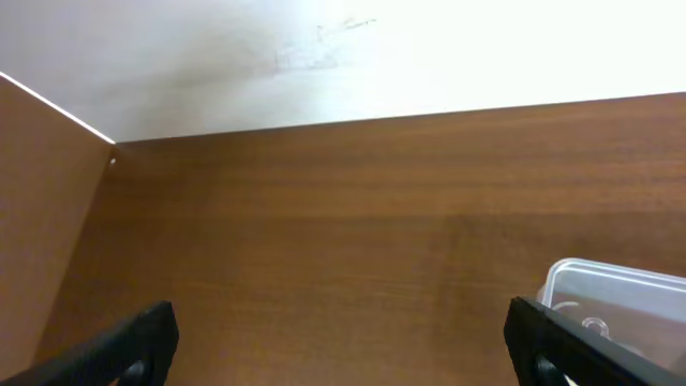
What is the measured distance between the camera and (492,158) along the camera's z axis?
17.46 inches

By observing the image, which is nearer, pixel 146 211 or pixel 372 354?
pixel 372 354

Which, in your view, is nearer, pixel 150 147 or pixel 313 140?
pixel 313 140

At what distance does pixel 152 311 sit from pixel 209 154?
0.54 m

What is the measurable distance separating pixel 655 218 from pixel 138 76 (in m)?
0.65

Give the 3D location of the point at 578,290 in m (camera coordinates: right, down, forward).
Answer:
(0.232, 0.095, 0.342)

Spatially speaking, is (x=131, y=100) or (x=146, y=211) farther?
(x=146, y=211)

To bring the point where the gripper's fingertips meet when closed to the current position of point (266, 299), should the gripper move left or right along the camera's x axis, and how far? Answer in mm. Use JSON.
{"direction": "left", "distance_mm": 101}

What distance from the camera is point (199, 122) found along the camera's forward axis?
1.889ft

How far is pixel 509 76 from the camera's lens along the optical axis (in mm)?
416

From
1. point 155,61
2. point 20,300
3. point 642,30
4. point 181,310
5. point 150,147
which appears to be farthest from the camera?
point 150,147

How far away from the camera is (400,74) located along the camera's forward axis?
1.413 feet

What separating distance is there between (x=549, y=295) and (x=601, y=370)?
0.25 metres

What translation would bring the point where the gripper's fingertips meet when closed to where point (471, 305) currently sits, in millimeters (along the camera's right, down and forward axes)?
(141, 90, 290)

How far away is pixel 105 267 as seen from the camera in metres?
0.56

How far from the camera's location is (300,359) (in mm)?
413

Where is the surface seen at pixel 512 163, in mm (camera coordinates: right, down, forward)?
(211, -38, 433)

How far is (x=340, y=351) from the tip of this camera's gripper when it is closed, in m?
0.34

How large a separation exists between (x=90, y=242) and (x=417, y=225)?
54.8cm

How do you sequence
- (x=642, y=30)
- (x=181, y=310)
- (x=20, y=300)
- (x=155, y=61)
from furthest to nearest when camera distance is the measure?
1. (x=20, y=300)
2. (x=181, y=310)
3. (x=155, y=61)
4. (x=642, y=30)

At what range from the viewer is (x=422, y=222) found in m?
0.44

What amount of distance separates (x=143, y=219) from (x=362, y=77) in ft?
1.40

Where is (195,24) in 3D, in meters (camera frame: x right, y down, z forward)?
(-0.166, -0.190, 0.386)

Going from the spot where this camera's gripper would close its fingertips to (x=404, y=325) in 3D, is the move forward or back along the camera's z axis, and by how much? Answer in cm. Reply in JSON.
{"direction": "forward", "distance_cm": 30.1}

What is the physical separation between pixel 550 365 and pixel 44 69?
2.115ft

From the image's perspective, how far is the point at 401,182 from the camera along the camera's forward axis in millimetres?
466

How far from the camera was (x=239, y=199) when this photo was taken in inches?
20.97
